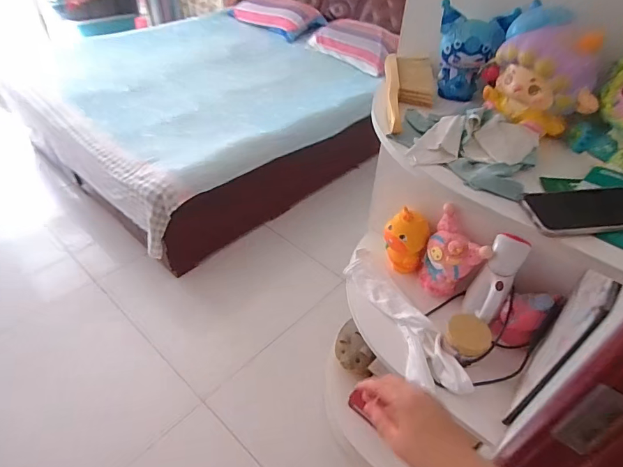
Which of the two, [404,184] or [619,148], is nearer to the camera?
[619,148]

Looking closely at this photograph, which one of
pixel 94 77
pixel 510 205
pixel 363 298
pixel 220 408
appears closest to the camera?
pixel 510 205

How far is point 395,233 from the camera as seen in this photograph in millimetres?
1032

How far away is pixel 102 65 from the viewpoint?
7.511 feet

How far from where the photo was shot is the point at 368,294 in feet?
3.346

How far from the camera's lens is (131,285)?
1798 millimetres

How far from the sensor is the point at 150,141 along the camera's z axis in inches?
67.99

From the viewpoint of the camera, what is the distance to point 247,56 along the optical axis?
8.213ft

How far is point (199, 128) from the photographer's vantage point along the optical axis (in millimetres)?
1798

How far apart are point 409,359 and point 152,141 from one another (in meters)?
1.386

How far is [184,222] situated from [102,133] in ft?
1.744

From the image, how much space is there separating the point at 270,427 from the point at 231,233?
858mm

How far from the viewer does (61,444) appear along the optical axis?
1.254 metres

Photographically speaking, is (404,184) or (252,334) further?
(252,334)

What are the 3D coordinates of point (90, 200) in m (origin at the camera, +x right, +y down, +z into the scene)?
(-1.136, -0.170, 2.098)

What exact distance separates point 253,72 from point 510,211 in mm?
2113

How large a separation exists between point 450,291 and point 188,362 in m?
1.079

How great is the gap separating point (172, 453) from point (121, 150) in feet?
3.857

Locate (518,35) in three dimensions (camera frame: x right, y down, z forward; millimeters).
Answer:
(329, -315, 637)

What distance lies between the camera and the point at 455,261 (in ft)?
3.067

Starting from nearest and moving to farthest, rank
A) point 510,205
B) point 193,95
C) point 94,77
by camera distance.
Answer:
point 510,205
point 193,95
point 94,77

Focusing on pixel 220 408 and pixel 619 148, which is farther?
pixel 220 408

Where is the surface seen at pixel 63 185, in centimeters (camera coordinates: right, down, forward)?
(-139.4, -26.9, 229.9)
